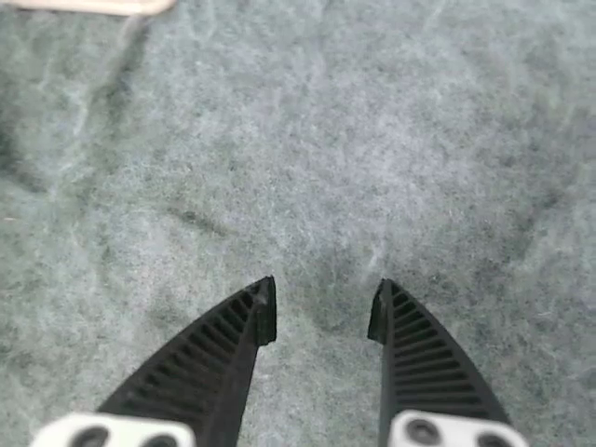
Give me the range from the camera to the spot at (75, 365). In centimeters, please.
15.0cm
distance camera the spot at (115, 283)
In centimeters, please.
15.4cm
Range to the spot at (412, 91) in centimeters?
15.7cm
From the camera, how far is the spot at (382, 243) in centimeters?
15.1cm
